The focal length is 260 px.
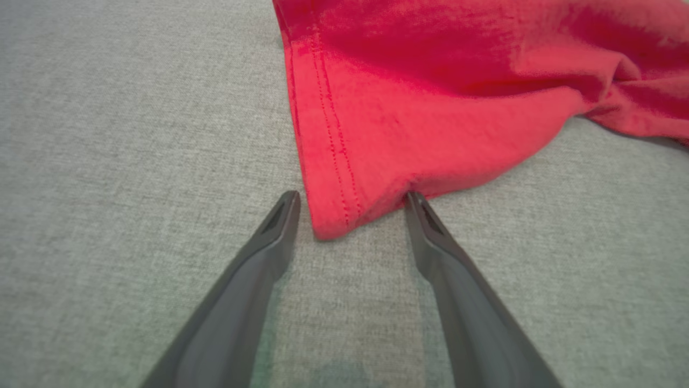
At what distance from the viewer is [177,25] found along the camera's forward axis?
162 mm

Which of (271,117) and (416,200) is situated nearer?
(416,200)

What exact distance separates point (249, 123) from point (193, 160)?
0.029m

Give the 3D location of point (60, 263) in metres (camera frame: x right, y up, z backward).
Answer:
(-0.096, -0.027, -0.083)

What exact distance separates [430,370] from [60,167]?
158 mm

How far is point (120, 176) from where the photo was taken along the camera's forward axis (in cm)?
10.1

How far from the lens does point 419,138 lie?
0.372 feet

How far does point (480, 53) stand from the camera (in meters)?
0.123

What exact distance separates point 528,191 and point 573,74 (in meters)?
0.063

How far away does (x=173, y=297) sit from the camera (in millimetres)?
82

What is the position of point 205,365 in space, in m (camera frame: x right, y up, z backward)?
(-0.029, -0.038, -0.053)

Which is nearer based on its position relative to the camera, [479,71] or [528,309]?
[528,309]

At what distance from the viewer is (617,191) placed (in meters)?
0.122

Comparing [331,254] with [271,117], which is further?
[271,117]

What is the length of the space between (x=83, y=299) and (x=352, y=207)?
0.303 ft

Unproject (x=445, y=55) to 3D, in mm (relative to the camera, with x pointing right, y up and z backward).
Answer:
(50, 64, -128)

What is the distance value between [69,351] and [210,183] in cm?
6.6

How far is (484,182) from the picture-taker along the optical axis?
0.114 m

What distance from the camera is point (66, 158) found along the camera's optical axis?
10.3cm

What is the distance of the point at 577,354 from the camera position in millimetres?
86

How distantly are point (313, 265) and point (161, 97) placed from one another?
0.111 meters
